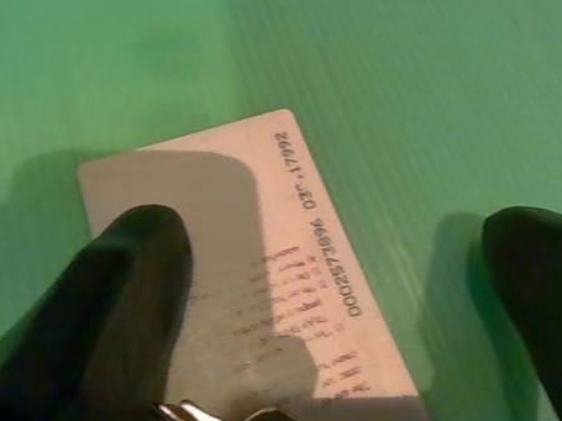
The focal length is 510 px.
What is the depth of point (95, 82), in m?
0.12
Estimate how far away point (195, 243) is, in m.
0.10
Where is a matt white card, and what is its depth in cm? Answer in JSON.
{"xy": [284, 330], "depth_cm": 9.7}
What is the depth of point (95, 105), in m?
0.11
